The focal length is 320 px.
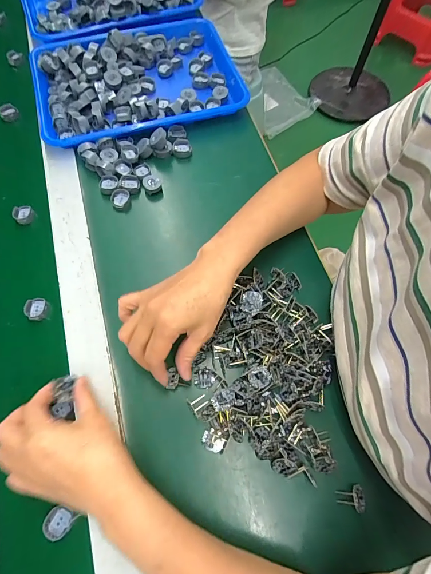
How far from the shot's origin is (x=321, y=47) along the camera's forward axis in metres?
1.37

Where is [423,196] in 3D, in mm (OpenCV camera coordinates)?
(180, -78, 283)

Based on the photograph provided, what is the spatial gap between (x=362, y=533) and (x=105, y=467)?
0.25 meters

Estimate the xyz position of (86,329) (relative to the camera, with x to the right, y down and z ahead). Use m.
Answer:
(-0.162, 0.053, 0.394)

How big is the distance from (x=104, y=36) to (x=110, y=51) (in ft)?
0.23

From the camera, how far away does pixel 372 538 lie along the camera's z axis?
302 millimetres

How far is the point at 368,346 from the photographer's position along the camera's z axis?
0.31 meters

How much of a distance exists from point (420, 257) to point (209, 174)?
32.0cm

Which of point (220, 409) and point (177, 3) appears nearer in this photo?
point (220, 409)

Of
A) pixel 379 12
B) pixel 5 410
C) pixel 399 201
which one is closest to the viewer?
pixel 399 201

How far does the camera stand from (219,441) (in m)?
0.34

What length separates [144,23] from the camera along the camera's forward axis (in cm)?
59.4

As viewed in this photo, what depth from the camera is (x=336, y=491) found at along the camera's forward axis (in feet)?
1.07

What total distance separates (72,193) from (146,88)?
22.0cm

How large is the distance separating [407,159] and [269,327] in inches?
8.32

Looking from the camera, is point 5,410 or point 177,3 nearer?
point 5,410

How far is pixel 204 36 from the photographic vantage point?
0.59m

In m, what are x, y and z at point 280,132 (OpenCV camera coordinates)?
(0.299, -0.717, 1.507)

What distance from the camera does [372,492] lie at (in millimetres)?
326

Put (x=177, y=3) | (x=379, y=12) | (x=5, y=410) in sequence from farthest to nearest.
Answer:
(x=379, y=12)
(x=177, y=3)
(x=5, y=410)

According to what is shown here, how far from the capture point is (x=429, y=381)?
0.808 feet

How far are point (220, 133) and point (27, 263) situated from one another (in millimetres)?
414
